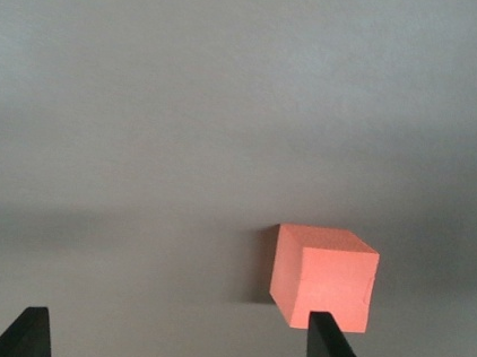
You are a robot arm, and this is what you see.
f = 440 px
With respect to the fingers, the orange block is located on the right.
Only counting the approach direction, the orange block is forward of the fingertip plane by 143 mm.
